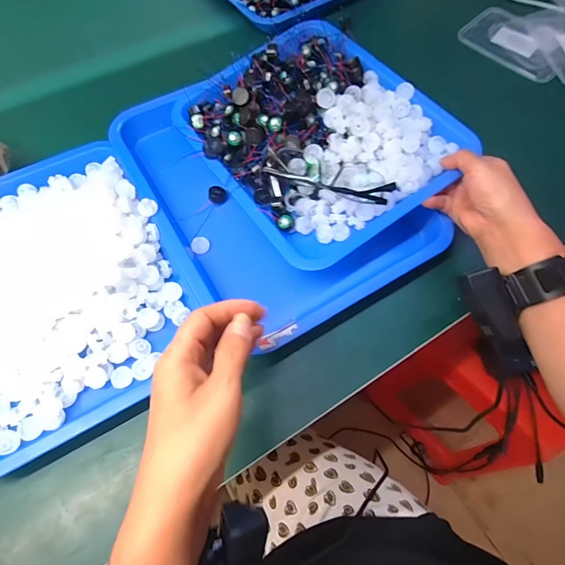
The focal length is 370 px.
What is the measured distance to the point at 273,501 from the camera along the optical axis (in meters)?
0.482

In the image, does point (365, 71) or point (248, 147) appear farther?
point (365, 71)

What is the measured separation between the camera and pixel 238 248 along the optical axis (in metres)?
0.441

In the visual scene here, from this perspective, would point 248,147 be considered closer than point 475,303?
No

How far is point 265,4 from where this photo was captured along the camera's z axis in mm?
613

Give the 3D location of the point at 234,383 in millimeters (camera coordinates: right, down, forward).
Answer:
(-29, 62, 223)

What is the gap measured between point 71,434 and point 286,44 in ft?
1.698

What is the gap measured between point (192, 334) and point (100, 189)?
0.899 ft

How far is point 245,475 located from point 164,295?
0.300 meters

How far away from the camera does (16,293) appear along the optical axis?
371 millimetres

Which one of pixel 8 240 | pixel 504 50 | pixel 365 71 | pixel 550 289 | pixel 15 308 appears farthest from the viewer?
pixel 504 50

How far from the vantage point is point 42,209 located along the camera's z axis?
0.425m

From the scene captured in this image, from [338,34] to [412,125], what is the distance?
183mm

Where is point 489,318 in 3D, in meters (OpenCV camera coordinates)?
(0.192, 0.033, 0.340)

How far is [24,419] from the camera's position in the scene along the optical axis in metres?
0.344

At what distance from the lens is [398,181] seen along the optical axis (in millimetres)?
401

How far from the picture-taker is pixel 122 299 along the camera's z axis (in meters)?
0.376

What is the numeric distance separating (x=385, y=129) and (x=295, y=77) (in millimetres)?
134

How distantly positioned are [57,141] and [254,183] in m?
0.363

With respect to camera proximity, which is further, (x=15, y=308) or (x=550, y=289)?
(x=15, y=308)

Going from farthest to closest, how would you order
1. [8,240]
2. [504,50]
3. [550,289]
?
[504,50], [8,240], [550,289]

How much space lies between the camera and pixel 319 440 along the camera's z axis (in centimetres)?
53.7

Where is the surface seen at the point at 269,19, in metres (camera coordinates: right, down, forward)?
(-0.021, -0.437, 0.607)
